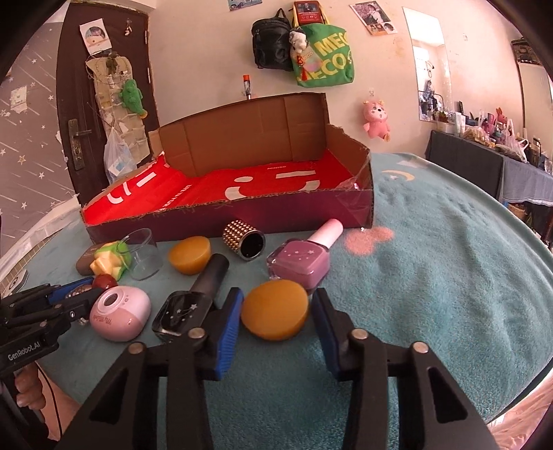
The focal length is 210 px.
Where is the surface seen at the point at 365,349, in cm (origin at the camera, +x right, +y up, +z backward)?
(3.2, -4.0, -6.5)

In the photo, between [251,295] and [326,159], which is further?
[326,159]

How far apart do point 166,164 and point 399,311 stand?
486 millimetres

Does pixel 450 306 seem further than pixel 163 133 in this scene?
No

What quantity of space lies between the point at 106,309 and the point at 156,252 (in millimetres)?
75

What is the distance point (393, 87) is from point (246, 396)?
1459mm

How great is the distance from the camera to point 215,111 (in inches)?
13.64

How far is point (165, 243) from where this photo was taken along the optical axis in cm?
20.9

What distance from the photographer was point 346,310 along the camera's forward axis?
0.113 metres

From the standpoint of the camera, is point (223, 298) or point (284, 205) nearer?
point (223, 298)

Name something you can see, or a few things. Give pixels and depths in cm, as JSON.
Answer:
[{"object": "orange puck", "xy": [274, 313], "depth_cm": 10.4}]

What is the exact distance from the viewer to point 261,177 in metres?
0.346

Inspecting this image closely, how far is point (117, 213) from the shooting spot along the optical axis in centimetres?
26.1

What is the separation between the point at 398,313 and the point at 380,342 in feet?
0.153

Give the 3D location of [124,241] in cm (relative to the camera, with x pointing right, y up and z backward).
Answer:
(-14.7, -0.1, -16.6)

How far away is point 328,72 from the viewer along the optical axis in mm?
804

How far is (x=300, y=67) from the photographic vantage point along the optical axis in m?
0.798

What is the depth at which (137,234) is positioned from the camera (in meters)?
0.174
